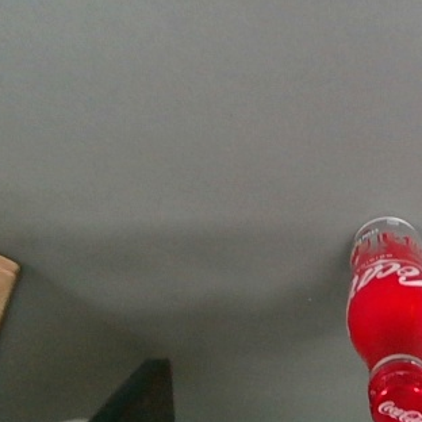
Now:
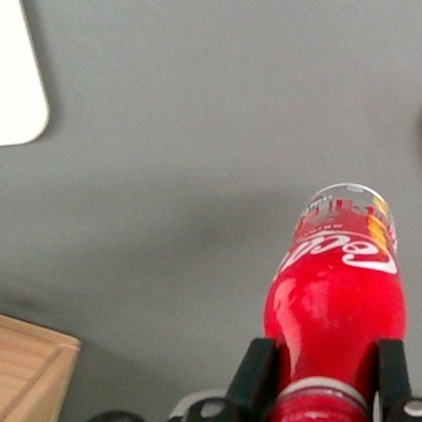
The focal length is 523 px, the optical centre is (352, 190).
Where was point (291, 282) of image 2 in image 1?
moved
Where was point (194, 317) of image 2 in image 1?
[184, 245]
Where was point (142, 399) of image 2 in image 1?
[103, 367]
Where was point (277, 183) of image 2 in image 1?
[323, 40]
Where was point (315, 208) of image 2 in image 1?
moved
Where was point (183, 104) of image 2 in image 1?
out of view
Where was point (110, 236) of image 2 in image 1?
[72, 107]
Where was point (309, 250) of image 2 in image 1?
moved
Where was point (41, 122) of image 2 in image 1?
out of view
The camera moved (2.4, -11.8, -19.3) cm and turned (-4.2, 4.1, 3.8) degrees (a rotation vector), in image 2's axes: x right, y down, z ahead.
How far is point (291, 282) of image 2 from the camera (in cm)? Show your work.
Match in image 1: it moved, so can't triangulate
Depth by eye ≈ 16.7 cm
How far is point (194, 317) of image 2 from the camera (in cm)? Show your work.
Match in image 1: (184, 245)
Lens distortion: small
With the camera's turn undone = (184, 245) rotated by (4.2, -4.1, -3.8) degrees = (146, 220)
Disparity in y = 220 - 317 = -97 px
Pixels from centre = 220 - 190 = 30 px
Depth = (focal length · move down - pixels from centre · move ahead) / disparity = (523 · (-11.8) - 30 · (-19.3)) / (-97) = (-6171.4 - (-579)) / (-97) = -5592.4 / (-97) = 57.7 cm
